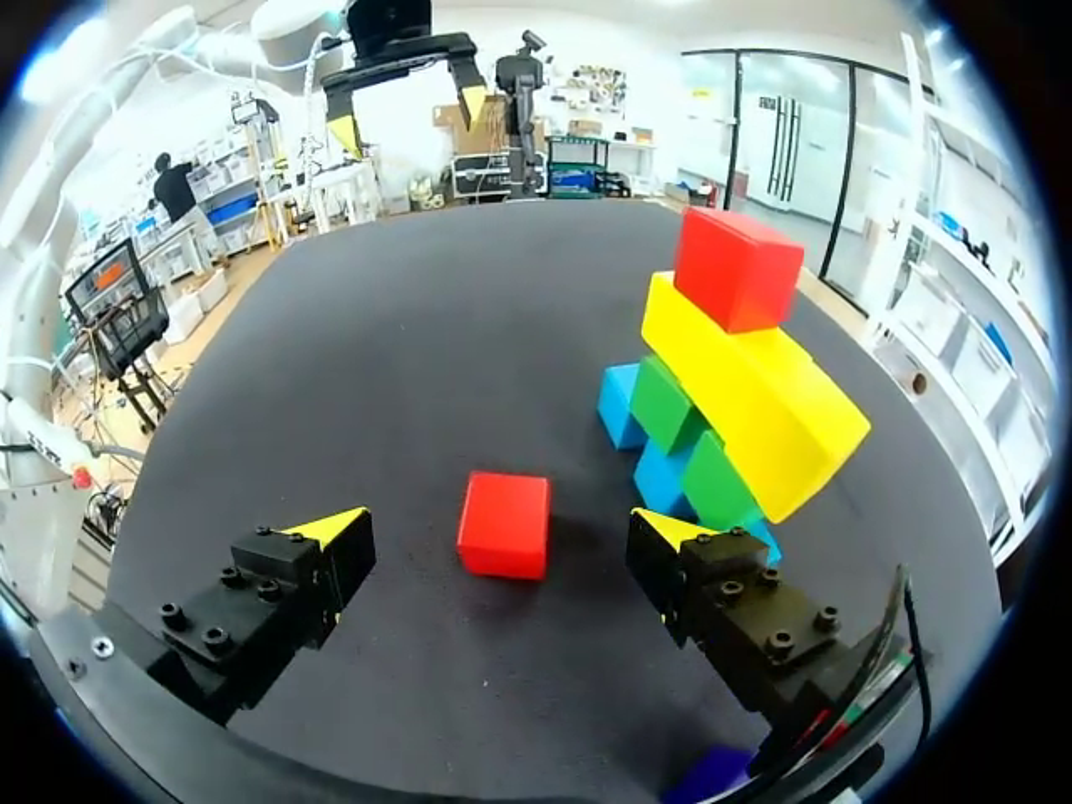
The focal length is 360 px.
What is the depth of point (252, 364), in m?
0.24
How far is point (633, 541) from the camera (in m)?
0.10
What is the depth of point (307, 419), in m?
0.19
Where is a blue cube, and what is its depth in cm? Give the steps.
Pixel: (620, 377)
Opposite edges: (615, 365), (625, 450)
Span in pixels = sqrt((625 - 615)**2 + (450 - 365)**2) = 86 px
True span ~ 4.1 cm
Distance from the camera = focal length * true span / span in pixels = 360 * 4.1 / 86 = 17.2 cm
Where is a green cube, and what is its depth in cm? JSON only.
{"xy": [716, 493], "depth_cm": 9.7}
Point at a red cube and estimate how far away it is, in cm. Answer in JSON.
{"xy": [739, 267], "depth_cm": 7.4}
